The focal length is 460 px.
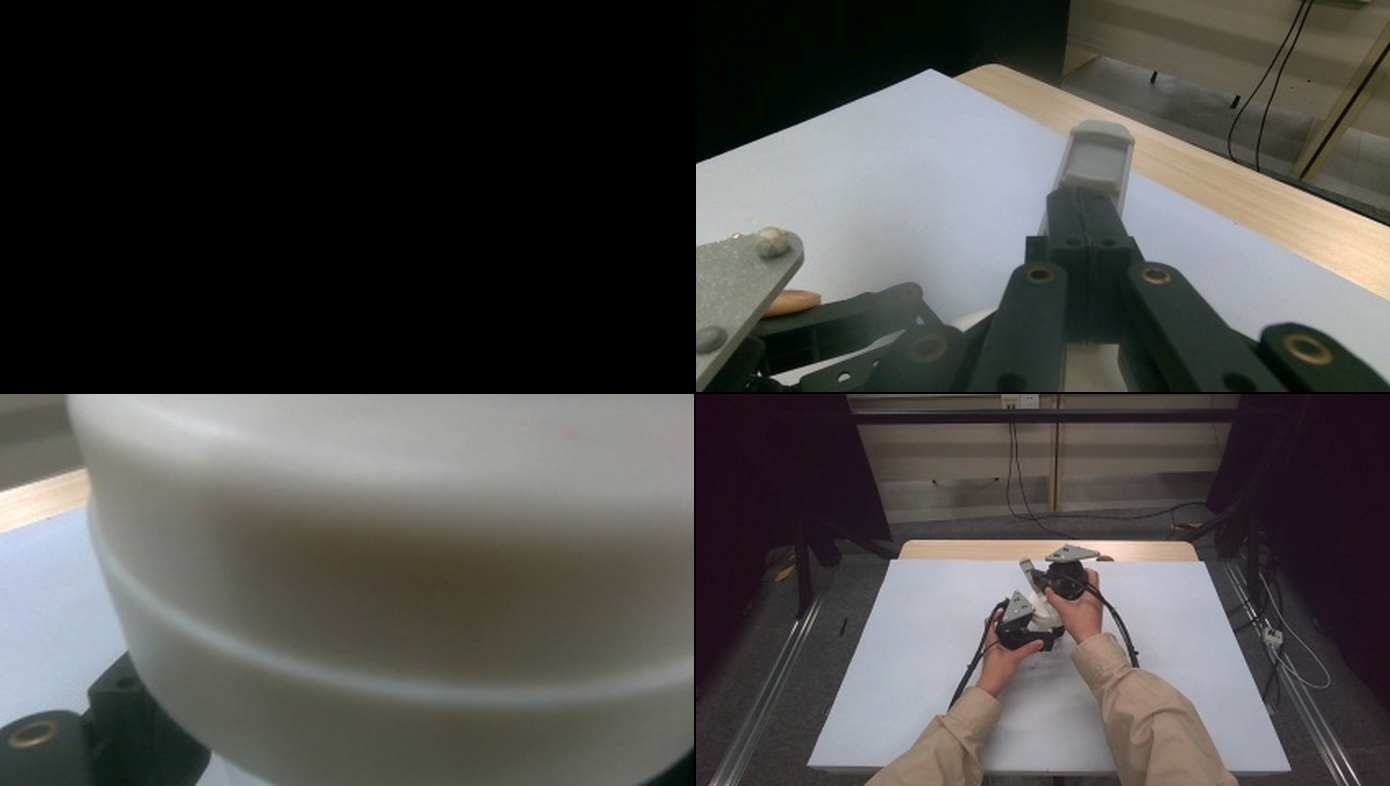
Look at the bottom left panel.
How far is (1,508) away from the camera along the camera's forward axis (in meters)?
0.29

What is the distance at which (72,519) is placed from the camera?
243mm

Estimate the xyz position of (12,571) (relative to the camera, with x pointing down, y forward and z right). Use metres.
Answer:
(-0.008, 0.206, -0.151)

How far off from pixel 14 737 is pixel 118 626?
0.13m

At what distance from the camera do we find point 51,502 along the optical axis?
30.3cm

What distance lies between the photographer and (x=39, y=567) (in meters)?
0.21

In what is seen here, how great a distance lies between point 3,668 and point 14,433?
126.1 cm

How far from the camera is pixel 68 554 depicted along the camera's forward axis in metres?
0.22

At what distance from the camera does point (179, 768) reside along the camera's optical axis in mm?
76

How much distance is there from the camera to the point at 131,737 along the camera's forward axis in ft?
0.23

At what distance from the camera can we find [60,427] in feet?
3.89

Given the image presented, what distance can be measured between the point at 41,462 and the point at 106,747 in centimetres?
140.5

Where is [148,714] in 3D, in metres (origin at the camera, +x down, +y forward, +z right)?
(0.019, 0.069, -0.030)

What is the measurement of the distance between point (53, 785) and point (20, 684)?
0.423ft

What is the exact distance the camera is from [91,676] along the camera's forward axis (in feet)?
0.53

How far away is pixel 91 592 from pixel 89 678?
0.168 feet

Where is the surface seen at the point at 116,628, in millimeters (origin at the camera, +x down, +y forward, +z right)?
(15, 180, -91)
